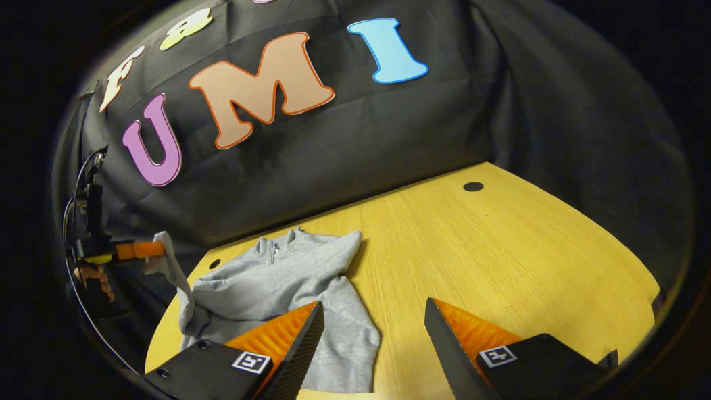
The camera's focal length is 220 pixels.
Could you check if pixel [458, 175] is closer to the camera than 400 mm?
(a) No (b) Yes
a
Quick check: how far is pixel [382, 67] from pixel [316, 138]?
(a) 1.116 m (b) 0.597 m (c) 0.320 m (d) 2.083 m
c
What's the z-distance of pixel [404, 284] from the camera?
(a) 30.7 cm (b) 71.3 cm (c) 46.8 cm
a
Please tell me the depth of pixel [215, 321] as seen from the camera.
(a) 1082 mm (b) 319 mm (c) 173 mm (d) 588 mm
b
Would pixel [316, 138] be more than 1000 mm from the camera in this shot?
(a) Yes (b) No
b
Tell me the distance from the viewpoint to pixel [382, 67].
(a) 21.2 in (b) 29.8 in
a
